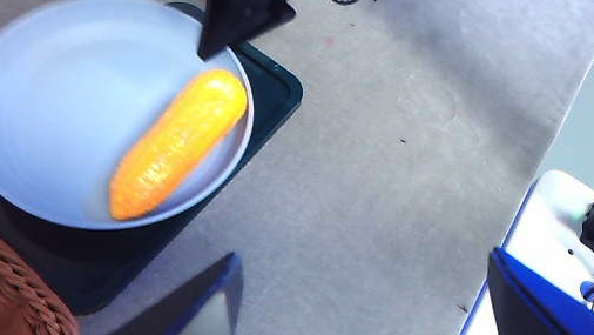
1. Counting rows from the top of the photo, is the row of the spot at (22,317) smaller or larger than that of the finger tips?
Larger.
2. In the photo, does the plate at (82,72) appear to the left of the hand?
Yes.
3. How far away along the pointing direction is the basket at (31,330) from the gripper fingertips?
Approx. 14.9 cm.
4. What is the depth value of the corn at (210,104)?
Approx. 42.2 cm.
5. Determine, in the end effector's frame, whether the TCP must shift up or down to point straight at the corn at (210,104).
Down.
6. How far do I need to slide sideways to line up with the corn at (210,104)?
Left by 12.5 cm.
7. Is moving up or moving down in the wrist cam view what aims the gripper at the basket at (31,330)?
Down.
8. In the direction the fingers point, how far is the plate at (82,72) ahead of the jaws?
Approx. 33.1 cm.
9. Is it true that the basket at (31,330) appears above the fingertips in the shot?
No.
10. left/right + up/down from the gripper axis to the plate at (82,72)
Left by 23.7 cm, then down by 3.4 cm.
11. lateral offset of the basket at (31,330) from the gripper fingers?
Left by 19.8 cm.
